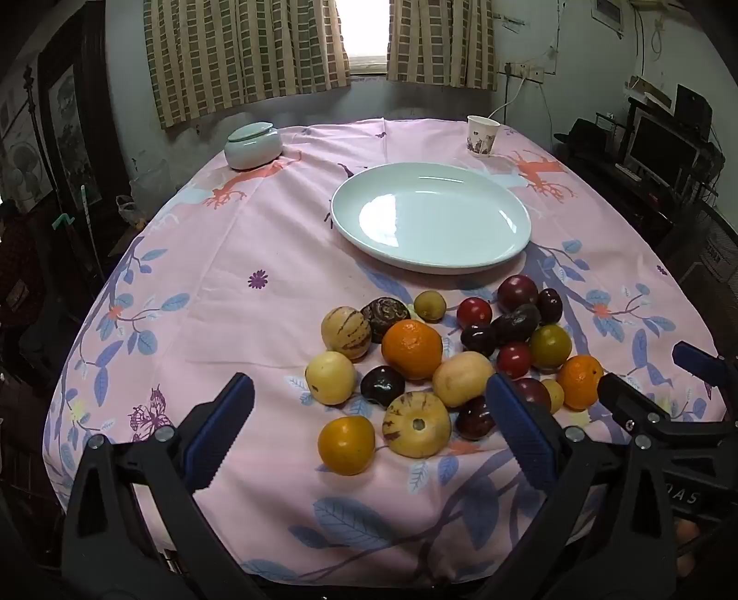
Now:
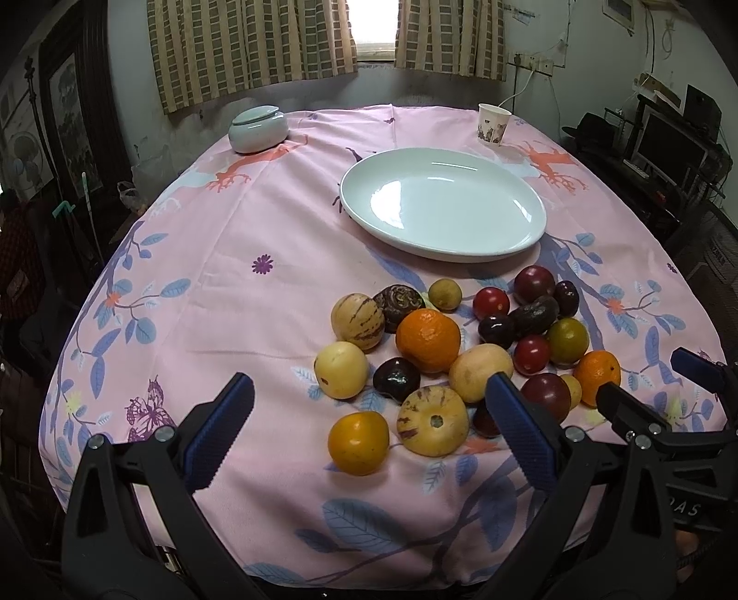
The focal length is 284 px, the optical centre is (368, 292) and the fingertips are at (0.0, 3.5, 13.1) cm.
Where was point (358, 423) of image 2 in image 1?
[345, 426]
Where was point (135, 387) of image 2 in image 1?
[138, 395]
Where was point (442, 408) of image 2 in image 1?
[423, 412]
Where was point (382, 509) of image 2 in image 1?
[370, 507]
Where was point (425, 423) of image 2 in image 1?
[407, 426]
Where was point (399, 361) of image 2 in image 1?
[385, 369]
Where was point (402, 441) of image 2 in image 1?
[387, 443]
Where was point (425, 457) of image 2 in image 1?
[409, 458]
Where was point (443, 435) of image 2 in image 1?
[425, 437]
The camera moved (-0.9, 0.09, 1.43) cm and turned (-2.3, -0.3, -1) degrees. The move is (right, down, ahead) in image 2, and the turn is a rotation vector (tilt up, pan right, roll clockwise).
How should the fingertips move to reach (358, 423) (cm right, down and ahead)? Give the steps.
Match in image 1: (345, 426)
Lens distortion: too large to triangulate
Depth by eye ≈ 15.2 cm
Right of the camera ≈ -0.6 cm
Down from the camera ≈ 7.5 cm
From the fingertips = (right, down, depth) - fingertips = (-0.6, 7.5, 15.2) - (0.0, 3.5, 13.1) = (-0.6, 4.0, 2.1) cm
Is that point where the fingertips would close? no
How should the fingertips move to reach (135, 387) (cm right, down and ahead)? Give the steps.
Match in image 1: (138, 395)
Lens distortion: too large to triangulate
Depth by eye ≈ 18.4 cm
Right of the camera ≈ -21.5 cm
Down from the camera ≈ 8.7 cm
From the fingertips = (right, down, depth) - fingertips = (-21.5, 8.7, 18.4) - (0.0, 3.5, 13.1) = (-21.5, 5.2, 5.3) cm
Is that point where the fingertips would close? no
